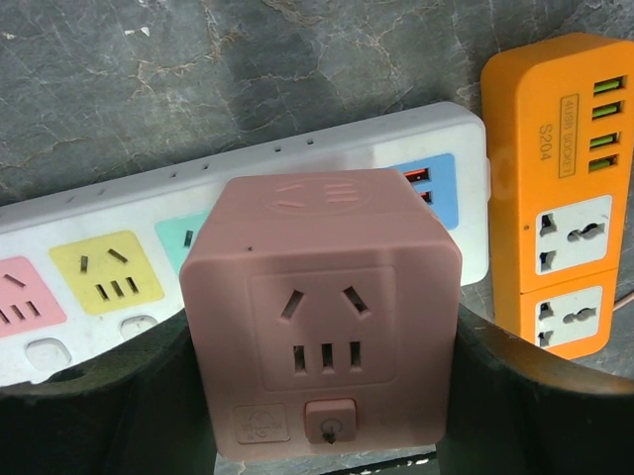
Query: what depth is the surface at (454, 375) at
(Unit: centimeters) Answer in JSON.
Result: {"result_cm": 10.1}
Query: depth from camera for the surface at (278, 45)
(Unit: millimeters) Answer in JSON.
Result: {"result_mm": 166}
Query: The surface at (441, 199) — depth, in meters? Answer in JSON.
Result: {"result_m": 0.170}
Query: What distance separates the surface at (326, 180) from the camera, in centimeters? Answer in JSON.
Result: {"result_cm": 12.7}
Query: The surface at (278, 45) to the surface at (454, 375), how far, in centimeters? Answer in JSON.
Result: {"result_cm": 13.4}
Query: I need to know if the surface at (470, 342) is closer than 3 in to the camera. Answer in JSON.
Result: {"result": false}
